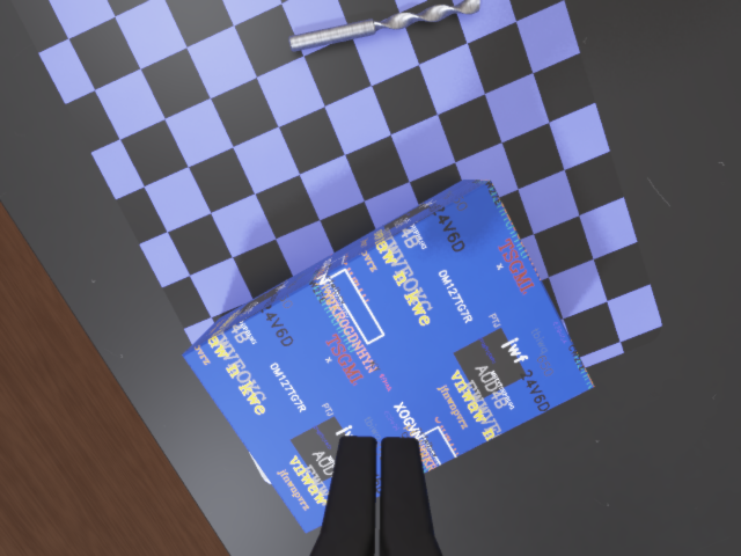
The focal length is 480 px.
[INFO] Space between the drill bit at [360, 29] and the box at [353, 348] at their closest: 0.063 metres
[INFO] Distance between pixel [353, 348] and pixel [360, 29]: 0.124 metres
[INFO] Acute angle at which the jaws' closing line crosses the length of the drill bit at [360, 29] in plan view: 12 deg
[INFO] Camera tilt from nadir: 12 deg
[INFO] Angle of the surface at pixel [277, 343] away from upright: 90 deg
